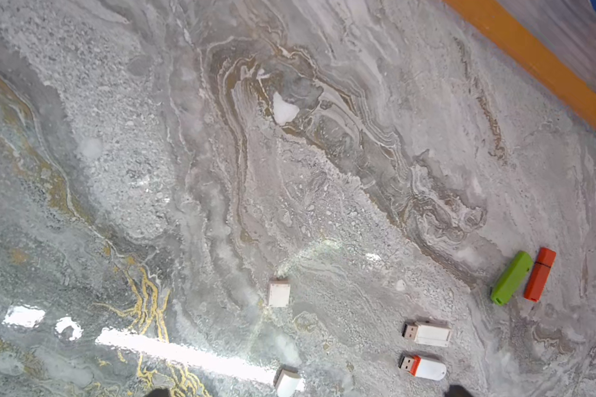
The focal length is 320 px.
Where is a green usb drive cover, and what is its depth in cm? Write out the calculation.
Position in the image: (519, 268)
Opposite edges: (494, 302), (528, 255)
Span in the image = sqrt((528 - 494)^2 + (302 - 255)^2) = 58 px
Physical span ≈ 5.9 cm
Distance from the camera = focal length * physical span / span in the image = 320 * 5.9 / 58 = 32.6 cm
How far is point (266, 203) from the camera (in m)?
0.239
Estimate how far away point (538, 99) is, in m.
0.314
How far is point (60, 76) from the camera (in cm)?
18.6
